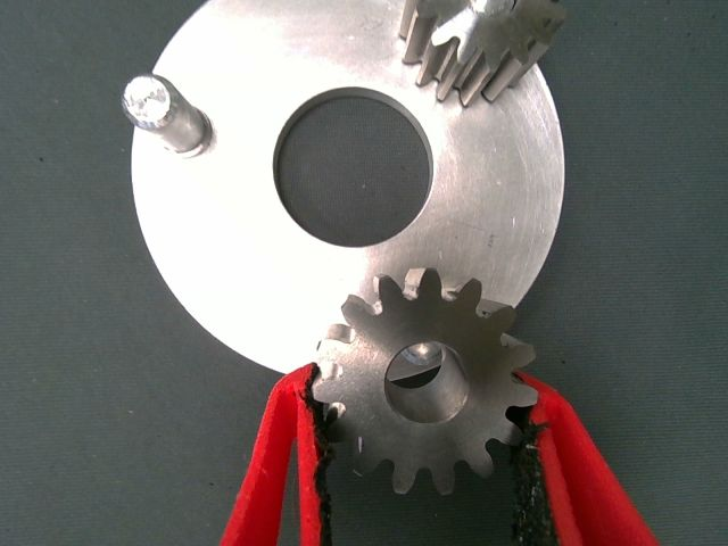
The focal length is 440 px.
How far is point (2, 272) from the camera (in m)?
0.134
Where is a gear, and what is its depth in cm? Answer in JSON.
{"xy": [433, 425], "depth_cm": 8.0}
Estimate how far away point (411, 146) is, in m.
0.141
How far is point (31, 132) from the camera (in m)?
0.133
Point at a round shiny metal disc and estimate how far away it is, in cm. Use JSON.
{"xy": [258, 281], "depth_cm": 13.3}
